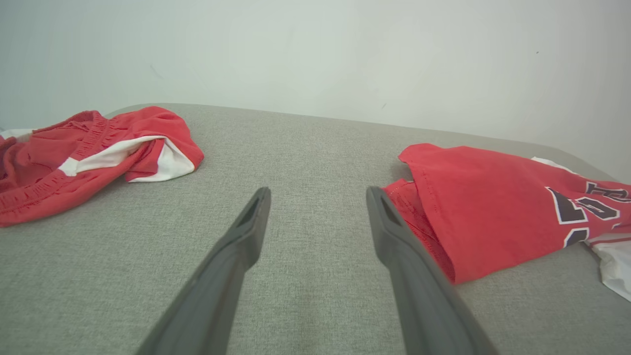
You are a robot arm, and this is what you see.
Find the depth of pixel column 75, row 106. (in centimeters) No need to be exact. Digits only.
58

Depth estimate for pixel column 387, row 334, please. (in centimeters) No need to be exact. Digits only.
18

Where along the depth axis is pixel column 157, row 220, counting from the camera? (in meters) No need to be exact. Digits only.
0.22

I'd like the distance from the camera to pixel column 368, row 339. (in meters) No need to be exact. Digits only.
0.17

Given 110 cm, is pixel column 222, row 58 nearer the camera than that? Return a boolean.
True

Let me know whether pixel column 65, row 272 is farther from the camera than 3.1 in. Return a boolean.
True

